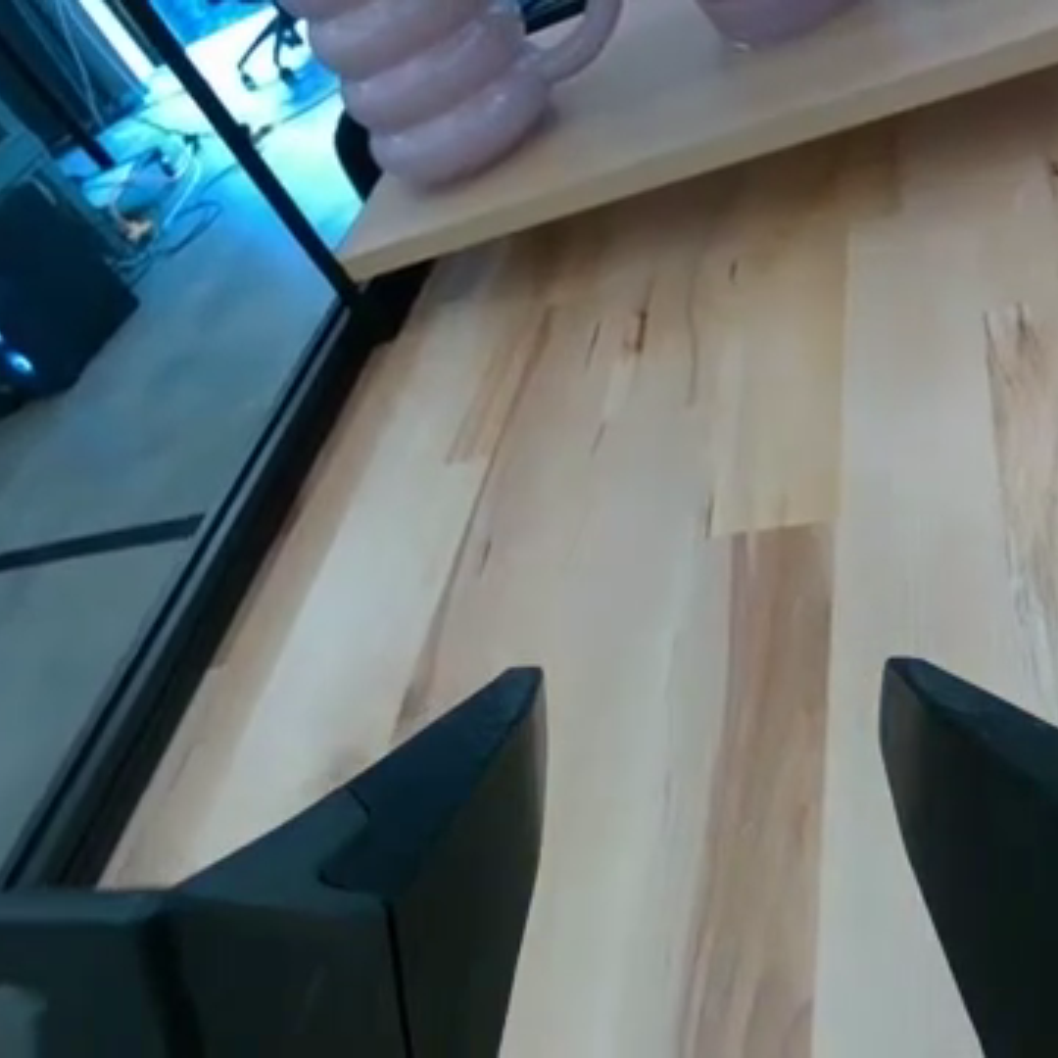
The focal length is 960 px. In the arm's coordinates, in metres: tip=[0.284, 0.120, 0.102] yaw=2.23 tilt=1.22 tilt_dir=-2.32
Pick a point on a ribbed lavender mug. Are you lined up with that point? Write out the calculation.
Ribbed lavender mug: at (439, 63)
Spot straight below the gripper: (916, 1041)
Gap right in the picture ≈ -0.083 m
Gap up in the picture ≈ 0.335 m
Picture right, in the arm's axes = (cos(yaw), sin(yaw)) = (cos(2.23), sin(2.23)) = (-0.612, 0.790)
Picture up, in the arm's axes = (-sin(yaw), cos(yaw)) = (-0.790, -0.612)
Move = gap right · picture right + gap up · picture up = -0.083 · (-0.612, 0.790) + 0.335 · (-0.790, -0.612) = (-0.214, -0.271) m
Target = tip + move = (0.284, 0.120) + (-0.214, -0.271) = (0.070, -0.151) m
Length of the move = √((-0.214)² + (-0.271)²) = 0.345 m
Lined up (within 0.02 m)? 0.345 ≥ 0.02, so no
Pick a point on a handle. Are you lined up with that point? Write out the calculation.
Handle: at (568, 57)
Spot straight below the gripper: (916, 1041)
Gap right in the picture ≈ -0.042 m
Gap up in the picture ≈ 0.374 m
Picture right, in the arm's axes = (cos(yaw), sin(yaw)) = (cos(2.23), sin(2.23)) = (-0.612, 0.790)
Picture up, in the arm's axes = (-sin(yaw), cos(yaw)) = (-0.790, -0.612)
Move = gap right · picture right + gap up · picture up = -0.042 · (-0.612, 0.790) + 0.374 · (-0.790, -0.612) = (-0.270, -0.262) m
Target = tip + move = (0.284, 0.120) + (-0.270, -0.262) = (0.014, -0.142) m
Length of the move = √((-0.270)² + (-0.262)²) = 0.376 m
Lined up (within 0.02 m)? 0.376 ≥ 0.02, so no
